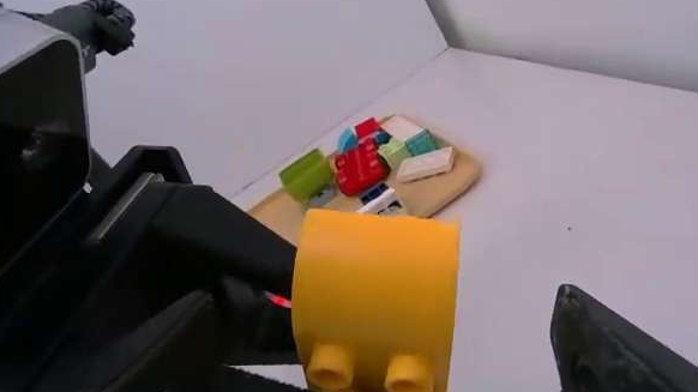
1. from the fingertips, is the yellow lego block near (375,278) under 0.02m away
Yes.
